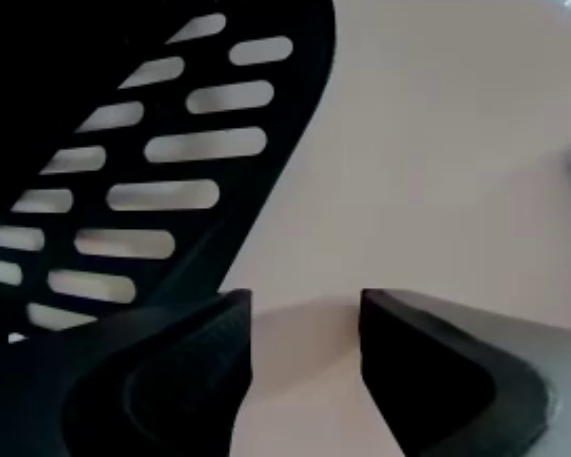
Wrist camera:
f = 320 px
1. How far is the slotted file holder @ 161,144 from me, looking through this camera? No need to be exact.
Maybe 11 centimeters.
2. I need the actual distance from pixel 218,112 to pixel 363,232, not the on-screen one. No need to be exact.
Around 7 centimeters, point to point.
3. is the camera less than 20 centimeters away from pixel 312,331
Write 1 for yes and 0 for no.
1
